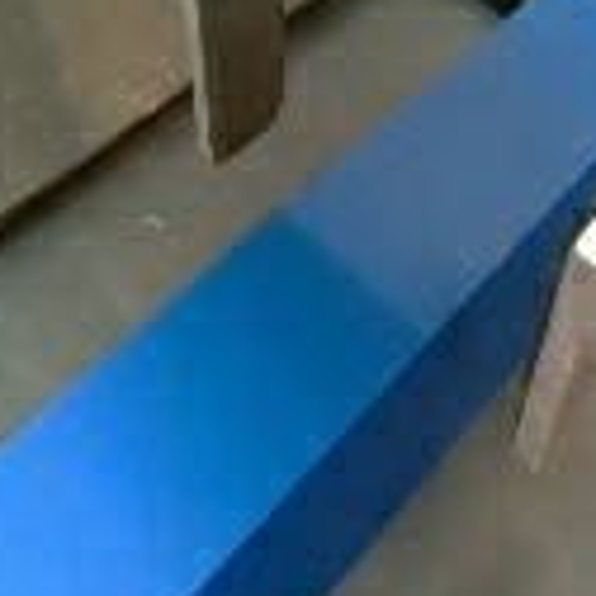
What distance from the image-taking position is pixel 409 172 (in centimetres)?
14.9

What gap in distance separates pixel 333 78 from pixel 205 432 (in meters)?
0.135

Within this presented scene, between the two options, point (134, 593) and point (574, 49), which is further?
point (574, 49)

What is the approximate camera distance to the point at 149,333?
12.8cm

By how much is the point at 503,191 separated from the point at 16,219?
0.127 metres

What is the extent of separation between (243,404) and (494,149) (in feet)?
0.225

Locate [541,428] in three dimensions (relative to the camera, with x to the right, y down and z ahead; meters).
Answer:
(0.045, 0.018, 0.133)

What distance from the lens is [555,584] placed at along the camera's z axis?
0.139 meters

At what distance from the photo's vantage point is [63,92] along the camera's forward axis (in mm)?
199

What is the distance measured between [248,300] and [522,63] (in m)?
0.080

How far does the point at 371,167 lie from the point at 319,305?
30mm

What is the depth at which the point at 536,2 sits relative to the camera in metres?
0.182

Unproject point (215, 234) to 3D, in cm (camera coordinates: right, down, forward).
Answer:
(-2.1, -1.2, 19.6)

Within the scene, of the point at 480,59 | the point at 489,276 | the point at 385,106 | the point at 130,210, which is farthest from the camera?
the point at 385,106

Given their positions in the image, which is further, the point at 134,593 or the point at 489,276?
the point at 489,276

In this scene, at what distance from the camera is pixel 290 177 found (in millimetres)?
207

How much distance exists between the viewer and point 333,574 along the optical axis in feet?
0.450

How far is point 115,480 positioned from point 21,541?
0.015m

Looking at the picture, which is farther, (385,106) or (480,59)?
(385,106)

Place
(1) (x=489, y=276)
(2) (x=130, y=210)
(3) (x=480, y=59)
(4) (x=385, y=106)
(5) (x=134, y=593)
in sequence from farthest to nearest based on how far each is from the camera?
(4) (x=385, y=106)
(2) (x=130, y=210)
(3) (x=480, y=59)
(1) (x=489, y=276)
(5) (x=134, y=593)

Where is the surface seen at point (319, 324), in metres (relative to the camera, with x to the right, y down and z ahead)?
(0.004, 0.004, 0.128)

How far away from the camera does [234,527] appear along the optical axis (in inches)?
4.23

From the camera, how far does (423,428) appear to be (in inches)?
5.51
